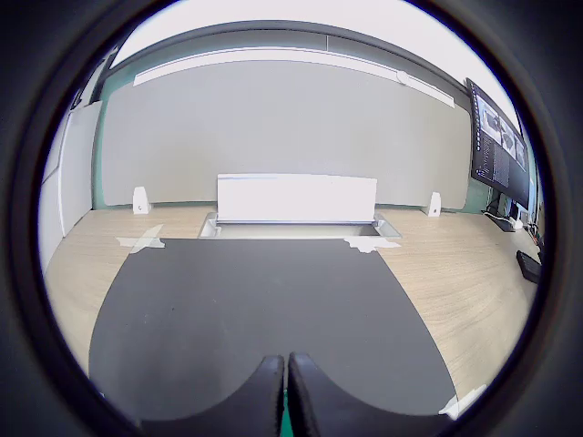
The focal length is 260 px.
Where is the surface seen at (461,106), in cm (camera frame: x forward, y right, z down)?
(46.9, 49.5, -35.3)

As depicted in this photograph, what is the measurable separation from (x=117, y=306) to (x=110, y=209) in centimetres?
40.3

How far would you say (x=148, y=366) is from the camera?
15.1 cm

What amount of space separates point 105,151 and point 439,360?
72.3cm

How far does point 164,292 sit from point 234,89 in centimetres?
37.0

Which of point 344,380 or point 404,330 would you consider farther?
point 404,330

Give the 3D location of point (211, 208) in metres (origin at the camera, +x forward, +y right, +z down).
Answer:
(0.514, -0.170, -0.037)

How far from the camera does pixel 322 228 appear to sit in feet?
1.670

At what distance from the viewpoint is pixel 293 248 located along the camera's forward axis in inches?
15.14

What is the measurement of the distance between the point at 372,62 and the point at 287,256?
43.7 cm

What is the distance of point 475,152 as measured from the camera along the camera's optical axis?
515 millimetres

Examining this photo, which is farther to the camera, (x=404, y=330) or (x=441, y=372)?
(x=404, y=330)

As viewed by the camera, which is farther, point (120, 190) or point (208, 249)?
point (120, 190)

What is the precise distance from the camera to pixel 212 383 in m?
0.159

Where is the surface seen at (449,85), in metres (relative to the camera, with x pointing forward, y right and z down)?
(0.444, 0.453, -0.411)

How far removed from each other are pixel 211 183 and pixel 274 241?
189 mm

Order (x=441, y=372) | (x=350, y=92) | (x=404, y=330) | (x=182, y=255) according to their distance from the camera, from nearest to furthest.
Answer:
(x=441, y=372) < (x=404, y=330) < (x=182, y=255) < (x=350, y=92)

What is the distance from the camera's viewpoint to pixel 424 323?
235mm

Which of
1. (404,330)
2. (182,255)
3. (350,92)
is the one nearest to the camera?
(404,330)

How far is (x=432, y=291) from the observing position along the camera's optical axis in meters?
0.292

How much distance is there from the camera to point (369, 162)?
506mm

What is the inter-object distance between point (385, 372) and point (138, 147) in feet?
1.868

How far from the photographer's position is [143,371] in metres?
0.141
